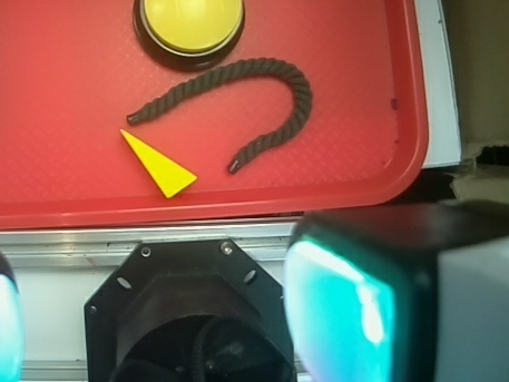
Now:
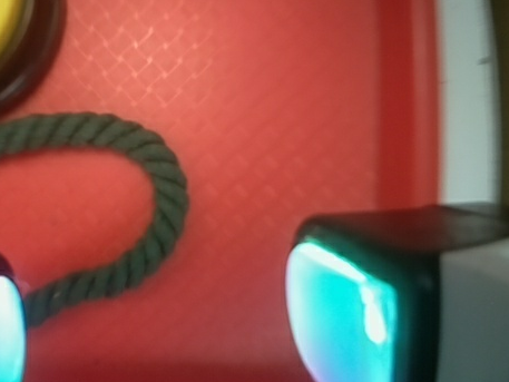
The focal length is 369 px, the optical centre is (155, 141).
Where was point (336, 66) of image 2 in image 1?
[368, 30]
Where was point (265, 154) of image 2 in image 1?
[341, 73]
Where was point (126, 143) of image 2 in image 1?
[281, 71]
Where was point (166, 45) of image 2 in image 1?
[289, 25]
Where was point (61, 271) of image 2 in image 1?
[253, 136]
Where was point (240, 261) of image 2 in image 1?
[335, 125]
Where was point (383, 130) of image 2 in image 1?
[394, 58]
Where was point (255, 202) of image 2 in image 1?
[339, 96]
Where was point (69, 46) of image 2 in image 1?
[245, 29]
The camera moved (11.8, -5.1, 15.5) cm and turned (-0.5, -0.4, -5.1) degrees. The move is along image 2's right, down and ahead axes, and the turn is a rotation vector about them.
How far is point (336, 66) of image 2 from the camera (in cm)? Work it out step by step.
In image 1: (368, 30)
Lens distortion: too large to triangulate
Depth ≈ 15.1 cm
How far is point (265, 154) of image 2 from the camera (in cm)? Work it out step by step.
In image 1: (341, 73)
Lens distortion: small
Without the rotation = (341, 73) rotated by (0.5, 0.4, 5.1) degrees = (350, 86)
Parallax in x = 350 − 265 = 85 px
Pixels from centre = 350 − 155 = 195 px
Depth = (focal length × move right − pixels from centre × move ahead) ÷ parallax = (369 × 11.8 − 195 × 15.5) ÷ 85 = (4354.2 − 3022.5) ÷ 85 = 1331.7 ÷ 85 = 15.7 cm
